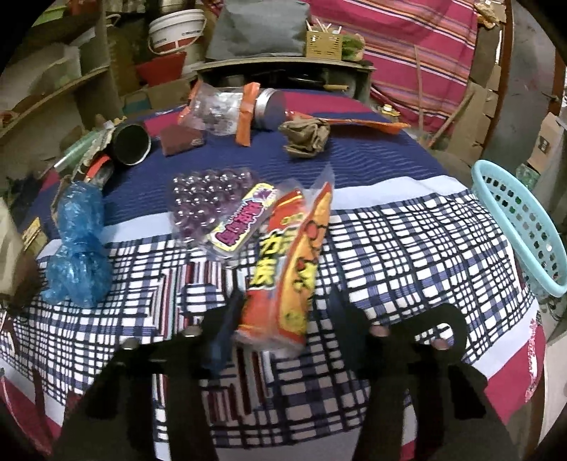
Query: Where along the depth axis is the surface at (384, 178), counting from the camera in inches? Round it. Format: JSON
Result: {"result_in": 7}
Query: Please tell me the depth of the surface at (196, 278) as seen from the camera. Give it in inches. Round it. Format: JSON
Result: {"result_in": 5}
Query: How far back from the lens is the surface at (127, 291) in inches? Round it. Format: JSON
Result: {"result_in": 5}
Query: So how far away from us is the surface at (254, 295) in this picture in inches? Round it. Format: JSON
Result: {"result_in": 4}
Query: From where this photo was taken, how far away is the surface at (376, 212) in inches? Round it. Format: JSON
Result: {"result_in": 6}
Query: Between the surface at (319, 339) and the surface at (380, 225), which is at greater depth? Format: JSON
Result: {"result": "surface at (380, 225)"}
